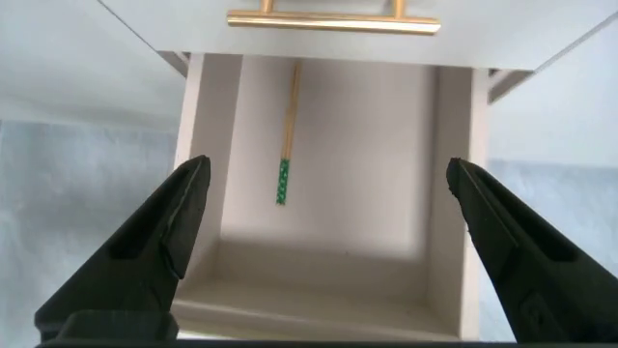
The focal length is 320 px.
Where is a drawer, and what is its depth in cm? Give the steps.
Pixel: (503, 34)
Edges: (139, 34), (582, 34)
Span in the image = 582 − 139 = 443 px
Actual span ≈ 36.9 cm
Depth = focal length × actual span / span in the image = 320 × 36.9 / 443 = 26.7 cm
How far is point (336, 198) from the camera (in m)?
0.489
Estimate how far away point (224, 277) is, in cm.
47.7
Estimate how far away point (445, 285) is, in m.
0.397
